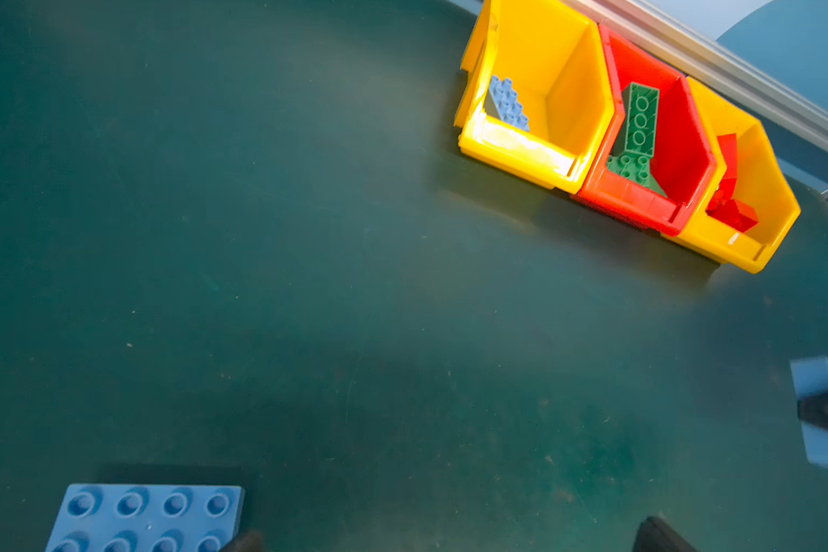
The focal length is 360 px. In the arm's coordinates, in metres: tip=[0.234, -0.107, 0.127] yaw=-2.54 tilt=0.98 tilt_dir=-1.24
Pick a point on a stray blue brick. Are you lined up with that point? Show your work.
Stray blue brick: pixel (125, 530)
Spot straight below the gripper: (354, 532)
Gap right in the image ≈ -0.097 m
Gap up in the image ≈ 0.002 m
Image right, in the arm's axes = (cos(yaw), sin(yaw)) = (cos(-2.54), sin(-2.54)) = (-0.824, -0.566)
Image up, in the arm's axes = (-sin(yaw), cos(yaw)) = (0.566, -0.824)
Move = gap right × image right + gap up × image up = -0.097 × (-0.824, -0.566) + 0.002 × (0.566, -0.824) = (0.081, 0.053) m
Target = tip + move = (0.234, -0.107) + (0.081, 0.053) = (0.315, -0.054) m
Length of the move = √(0.081² + 0.053²) = 0.097 m
Lined up (within 0.02 m)? 0.097 ≥ 0.02, so no
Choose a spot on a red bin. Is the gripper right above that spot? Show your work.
Red bin: pixel (683, 163)
Spot straight below the gripper: (354, 532)
Gap right in the image ≈ 0.293 m
Gap up in the image ≈ 0.311 m
Image right, in the arm's axes = (cos(yaw), sin(yaw)) = (cos(-2.54), sin(-2.54)) = (-0.824, -0.566)
Image up, in the arm's axes = (-sin(yaw), cos(yaw)) = (0.566, -0.824)
Move = gap right × image right + gap up × image up = 0.293 × (-0.824, -0.566) + 0.311 × (0.566, -0.824) = (-0.065, -0.422) m
Target = tip + move = (0.234, -0.107) + (-0.065, -0.422) = (0.169, -0.529) m
Length of the move = √((-0.065)² + (-0.422)²) = 0.427 m
Lined up (within 0.02 m)? 0.427 ≥ 0.02, so no
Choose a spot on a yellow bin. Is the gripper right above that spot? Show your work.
Yellow bin: pixel (534, 44)
Spot straight below the gripper: (354, 532)
Gap right in the image ≈ 0.136 m
Gap up in the image ≈ 0.423 m
Image right, in the arm's axes = (cos(yaw), sin(yaw)) = (cos(-2.54), sin(-2.54)) = (-0.824, -0.566)
Image up, in the arm's axes = (-sin(yaw), cos(yaw)) = (0.566, -0.824)
Move = gap right × image right + gap up × image up = 0.136 × (-0.824, -0.566) + 0.423 × (0.566, -0.824) = (0.127, -0.426) m
Target = tip + move = (0.234, -0.107) + (0.127, -0.426) = (0.361, -0.533) m
Length of the move = √(0.127² + (-0.426)²) = 0.445 m
Lined up (within 0.02 m)? 0.445 ≥ 0.02, so no
